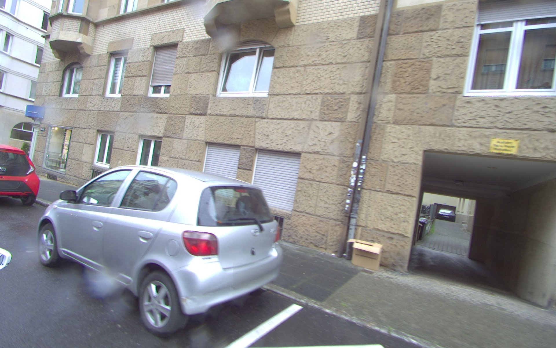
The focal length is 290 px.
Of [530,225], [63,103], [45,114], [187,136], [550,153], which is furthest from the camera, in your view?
[45,114]

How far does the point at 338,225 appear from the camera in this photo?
6.34m

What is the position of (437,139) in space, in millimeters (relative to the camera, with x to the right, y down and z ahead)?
(3061, -779, 5520)

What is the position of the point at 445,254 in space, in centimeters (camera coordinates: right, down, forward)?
(743, 313, 1274)

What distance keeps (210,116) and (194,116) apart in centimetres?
74

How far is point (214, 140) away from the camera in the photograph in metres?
8.45

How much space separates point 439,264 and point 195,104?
937 cm

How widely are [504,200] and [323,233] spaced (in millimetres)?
7766

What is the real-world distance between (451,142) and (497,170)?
2.20 metres

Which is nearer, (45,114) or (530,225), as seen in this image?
(530,225)

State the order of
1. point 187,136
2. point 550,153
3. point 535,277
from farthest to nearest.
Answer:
point 187,136 → point 535,277 → point 550,153

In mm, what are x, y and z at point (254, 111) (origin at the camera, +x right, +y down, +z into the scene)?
(-657, -1825, 7762)

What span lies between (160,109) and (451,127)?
8.71 m

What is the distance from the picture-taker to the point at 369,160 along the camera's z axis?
6.15m

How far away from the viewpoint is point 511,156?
4924 millimetres

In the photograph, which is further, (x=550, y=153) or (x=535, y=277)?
(x=535, y=277)

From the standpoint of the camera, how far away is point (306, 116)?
700 centimetres

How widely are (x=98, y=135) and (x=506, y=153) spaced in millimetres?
13593

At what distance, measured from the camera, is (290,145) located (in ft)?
23.4

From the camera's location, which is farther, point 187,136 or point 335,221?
point 187,136

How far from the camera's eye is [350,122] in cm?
640

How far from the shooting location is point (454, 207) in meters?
36.6

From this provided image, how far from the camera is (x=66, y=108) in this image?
44.2ft
